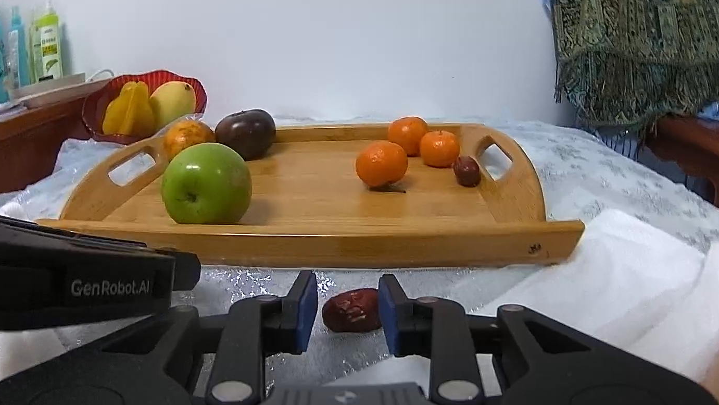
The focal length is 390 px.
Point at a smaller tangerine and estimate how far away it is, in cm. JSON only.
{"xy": [439, 146], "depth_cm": 33.8}
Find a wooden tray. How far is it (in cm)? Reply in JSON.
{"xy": [312, 215], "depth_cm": 27.0}
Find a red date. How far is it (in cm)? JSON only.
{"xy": [350, 311], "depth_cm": 15.5}
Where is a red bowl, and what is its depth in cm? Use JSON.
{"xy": [95, 107], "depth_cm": 55.3}
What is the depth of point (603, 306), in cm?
16.5
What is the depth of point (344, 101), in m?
0.787
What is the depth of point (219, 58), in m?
0.762
